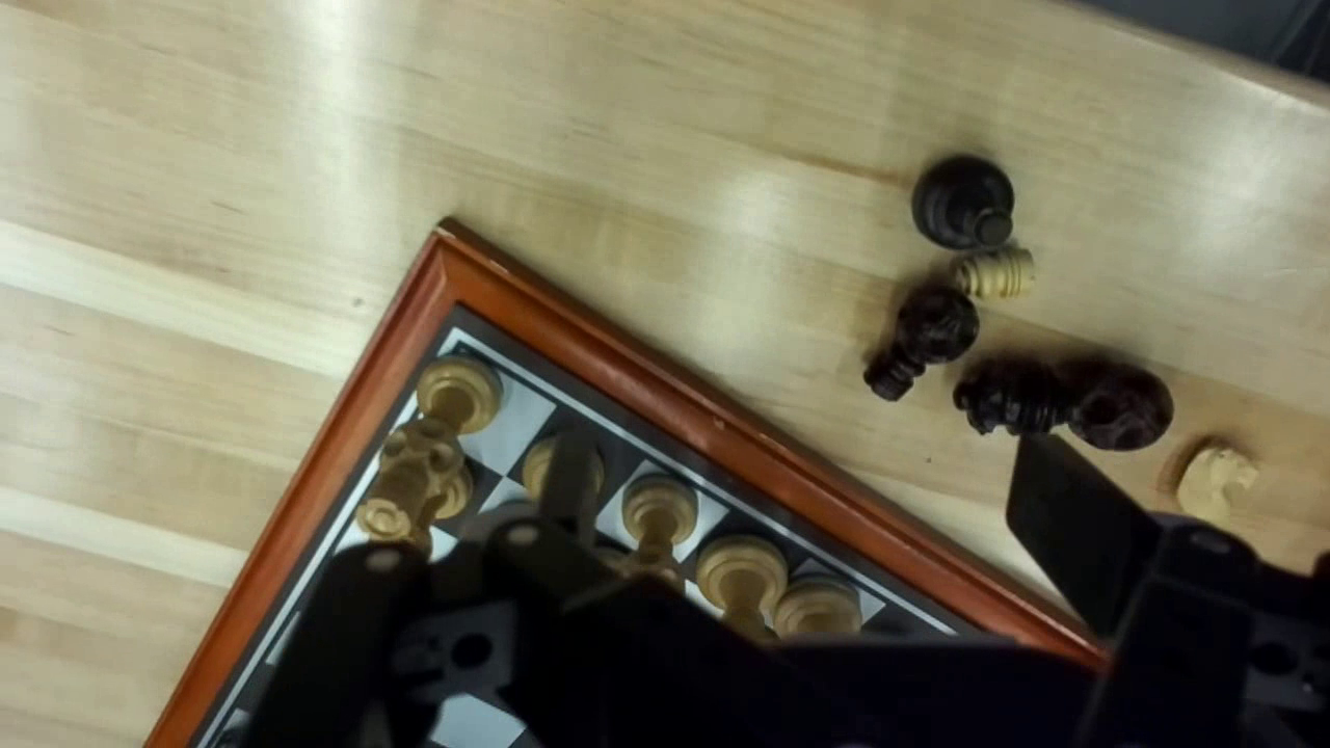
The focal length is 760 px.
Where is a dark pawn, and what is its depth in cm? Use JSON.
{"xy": [965, 204], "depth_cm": 24.5}
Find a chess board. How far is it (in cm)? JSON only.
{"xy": [448, 260], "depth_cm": 26.7}
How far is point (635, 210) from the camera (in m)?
0.27
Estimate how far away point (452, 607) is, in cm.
10.8
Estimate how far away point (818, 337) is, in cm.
28.7
